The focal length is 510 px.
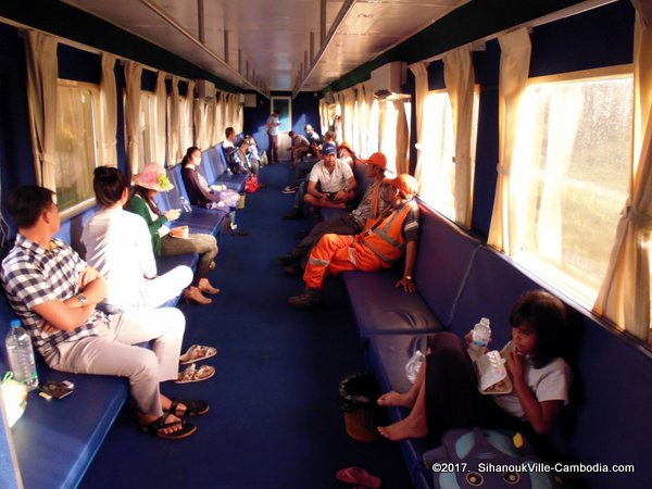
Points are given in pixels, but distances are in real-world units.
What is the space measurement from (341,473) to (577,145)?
2431 millimetres

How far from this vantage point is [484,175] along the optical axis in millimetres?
4164

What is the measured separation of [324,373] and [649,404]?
2.59 metres

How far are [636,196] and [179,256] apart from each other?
4.24 m

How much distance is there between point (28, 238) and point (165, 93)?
6542 mm

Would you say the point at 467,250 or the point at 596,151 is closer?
the point at 596,151

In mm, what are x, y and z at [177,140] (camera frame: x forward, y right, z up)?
(9289, -2722, 1905)

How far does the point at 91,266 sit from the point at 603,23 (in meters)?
3.36

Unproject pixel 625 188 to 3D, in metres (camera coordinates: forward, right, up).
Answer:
(2.69, 1.59, 0.30)

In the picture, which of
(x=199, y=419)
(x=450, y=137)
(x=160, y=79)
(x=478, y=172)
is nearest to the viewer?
(x=199, y=419)

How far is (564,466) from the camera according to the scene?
2.22 metres

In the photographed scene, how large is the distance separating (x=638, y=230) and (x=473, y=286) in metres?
1.47

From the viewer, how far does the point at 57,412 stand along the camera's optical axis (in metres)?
2.57

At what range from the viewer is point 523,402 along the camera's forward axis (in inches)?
88.8

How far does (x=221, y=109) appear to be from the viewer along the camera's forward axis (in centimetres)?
1597

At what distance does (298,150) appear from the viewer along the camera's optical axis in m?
16.8

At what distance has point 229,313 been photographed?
5250 mm

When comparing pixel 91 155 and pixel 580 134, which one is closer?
pixel 580 134

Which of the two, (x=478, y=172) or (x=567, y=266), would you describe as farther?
(x=478, y=172)

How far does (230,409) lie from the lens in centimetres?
359

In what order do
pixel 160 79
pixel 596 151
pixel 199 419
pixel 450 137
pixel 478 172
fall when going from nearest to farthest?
pixel 596 151 < pixel 199 419 < pixel 478 172 < pixel 450 137 < pixel 160 79

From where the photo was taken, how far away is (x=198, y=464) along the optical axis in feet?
9.96

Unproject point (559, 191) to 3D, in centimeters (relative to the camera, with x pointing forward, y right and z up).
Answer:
(340, 157, 35)
